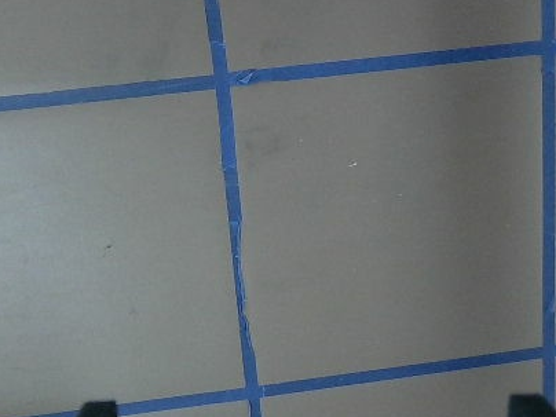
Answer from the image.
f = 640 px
Euclidean distance point (x=248, y=14) to point (x=180, y=398) (centimetres) = 29
depth reading for point (x=498, y=280) (centimetres) = 50
sensor-to-point (x=307, y=205) distance (centimetres) = 46
point (x=248, y=14) camera distance (centimetres) = 43
point (x=57, y=158) observed depth (centimetres) = 44
viewer distance to point (x=180, y=398) (centimetres) = 49
